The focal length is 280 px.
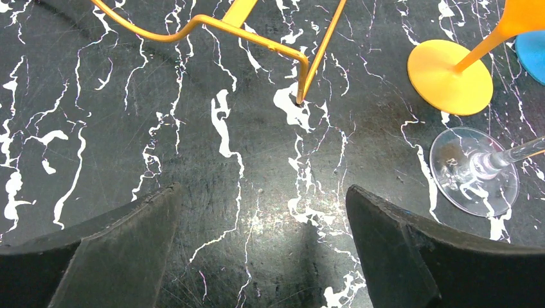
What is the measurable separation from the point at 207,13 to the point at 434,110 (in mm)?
199

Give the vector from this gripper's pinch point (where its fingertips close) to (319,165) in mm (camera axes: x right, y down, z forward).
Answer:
(38, -11, 42)

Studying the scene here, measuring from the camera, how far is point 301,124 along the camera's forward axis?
0.201 m

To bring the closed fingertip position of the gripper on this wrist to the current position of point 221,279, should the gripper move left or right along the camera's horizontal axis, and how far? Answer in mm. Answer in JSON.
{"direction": "left", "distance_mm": 24}

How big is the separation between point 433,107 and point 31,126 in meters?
0.289

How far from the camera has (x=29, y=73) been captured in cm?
19.1

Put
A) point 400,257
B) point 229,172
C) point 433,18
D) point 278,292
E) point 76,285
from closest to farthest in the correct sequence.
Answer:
1. point 76,285
2. point 400,257
3. point 278,292
4. point 229,172
5. point 433,18

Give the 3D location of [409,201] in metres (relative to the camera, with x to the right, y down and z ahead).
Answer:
(0.097, 0.031, 0.190)

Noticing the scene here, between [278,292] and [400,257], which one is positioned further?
[278,292]

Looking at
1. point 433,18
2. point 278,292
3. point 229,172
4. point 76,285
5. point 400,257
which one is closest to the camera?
point 76,285

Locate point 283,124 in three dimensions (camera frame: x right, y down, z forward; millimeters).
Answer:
(12, -23, 199)

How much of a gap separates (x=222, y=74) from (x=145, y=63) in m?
0.057

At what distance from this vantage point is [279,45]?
160 millimetres

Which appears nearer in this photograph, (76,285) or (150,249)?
(76,285)

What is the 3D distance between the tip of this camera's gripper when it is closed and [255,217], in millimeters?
33

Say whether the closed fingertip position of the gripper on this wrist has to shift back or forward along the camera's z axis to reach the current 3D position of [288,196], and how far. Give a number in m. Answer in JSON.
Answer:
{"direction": "forward", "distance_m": 0.032}

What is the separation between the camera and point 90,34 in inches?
8.15

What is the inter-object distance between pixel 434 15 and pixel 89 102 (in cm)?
30.1

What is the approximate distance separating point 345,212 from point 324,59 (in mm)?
122

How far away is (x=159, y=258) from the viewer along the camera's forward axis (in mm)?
121

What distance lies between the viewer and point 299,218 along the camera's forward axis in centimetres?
17.8

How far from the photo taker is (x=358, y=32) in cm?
23.8

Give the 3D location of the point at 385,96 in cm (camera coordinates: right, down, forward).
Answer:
(9.3, -4.7, 21.8)

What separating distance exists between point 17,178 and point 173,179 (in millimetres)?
92

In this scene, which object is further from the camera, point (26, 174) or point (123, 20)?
point (123, 20)

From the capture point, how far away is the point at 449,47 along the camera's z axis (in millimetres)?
242

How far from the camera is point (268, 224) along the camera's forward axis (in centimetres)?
17.4
